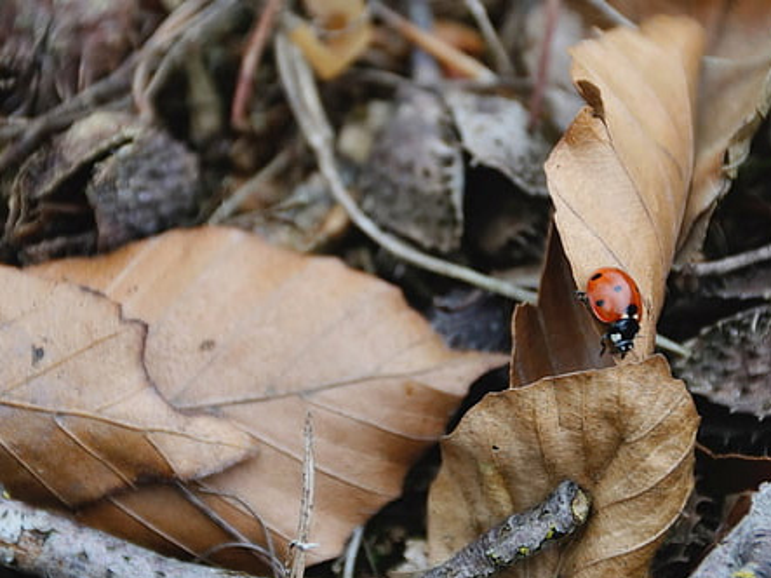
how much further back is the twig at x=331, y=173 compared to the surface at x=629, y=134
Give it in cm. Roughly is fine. 3
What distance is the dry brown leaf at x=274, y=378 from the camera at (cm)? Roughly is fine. 12
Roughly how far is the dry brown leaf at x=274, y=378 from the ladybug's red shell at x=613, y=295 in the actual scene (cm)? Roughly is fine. 3
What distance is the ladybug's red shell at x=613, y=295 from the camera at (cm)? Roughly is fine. 11
